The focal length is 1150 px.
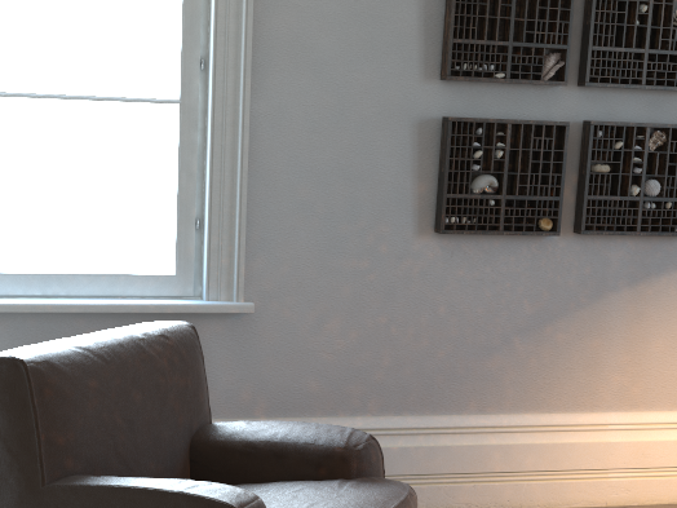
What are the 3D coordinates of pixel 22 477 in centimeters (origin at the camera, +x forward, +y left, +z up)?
(261, 74, -52)

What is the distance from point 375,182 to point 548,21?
84 centimetres

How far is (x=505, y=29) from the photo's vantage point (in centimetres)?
417

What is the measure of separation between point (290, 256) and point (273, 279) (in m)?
0.10

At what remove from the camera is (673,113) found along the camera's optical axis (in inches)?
175

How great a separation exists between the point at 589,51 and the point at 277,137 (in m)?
1.19

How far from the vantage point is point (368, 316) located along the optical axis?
4149 millimetres

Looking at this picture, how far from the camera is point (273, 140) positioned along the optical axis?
398cm

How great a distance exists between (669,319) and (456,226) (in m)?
0.96

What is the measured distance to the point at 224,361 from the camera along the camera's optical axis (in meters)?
4.00

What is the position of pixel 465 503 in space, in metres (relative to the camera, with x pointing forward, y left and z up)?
(4.28, -0.47, -0.92)

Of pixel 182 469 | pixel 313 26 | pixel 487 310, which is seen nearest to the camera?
pixel 182 469

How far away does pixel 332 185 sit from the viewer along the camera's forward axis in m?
4.06

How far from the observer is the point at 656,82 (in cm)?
440

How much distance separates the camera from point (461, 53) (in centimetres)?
411

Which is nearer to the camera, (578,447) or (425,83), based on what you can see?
(425,83)

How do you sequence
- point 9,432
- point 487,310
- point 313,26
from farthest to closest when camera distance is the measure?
point 487,310 → point 313,26 → point 9,432

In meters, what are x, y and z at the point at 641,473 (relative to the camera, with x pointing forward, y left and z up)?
(4.50, -1.15, -0.84)

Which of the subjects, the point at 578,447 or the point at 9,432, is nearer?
the point at 9,432

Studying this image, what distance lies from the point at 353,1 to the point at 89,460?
2002 mm

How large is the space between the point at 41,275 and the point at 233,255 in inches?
25.9

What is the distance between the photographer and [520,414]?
4.35m

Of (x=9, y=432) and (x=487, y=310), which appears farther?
(x=487, y=310)
